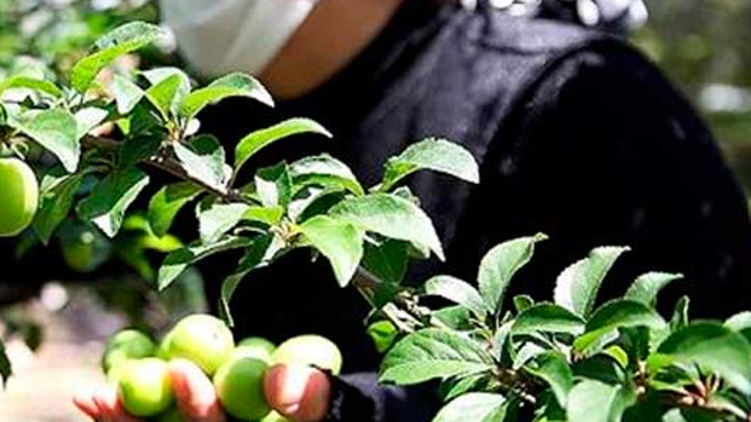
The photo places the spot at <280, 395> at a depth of 1.17 metres.
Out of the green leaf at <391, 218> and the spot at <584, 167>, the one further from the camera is the spot at <584, 167>.
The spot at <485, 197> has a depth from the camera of 1.52 metres.
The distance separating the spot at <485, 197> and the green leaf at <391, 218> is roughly 0.52 metres.
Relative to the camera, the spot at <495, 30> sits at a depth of 1.59 metres.
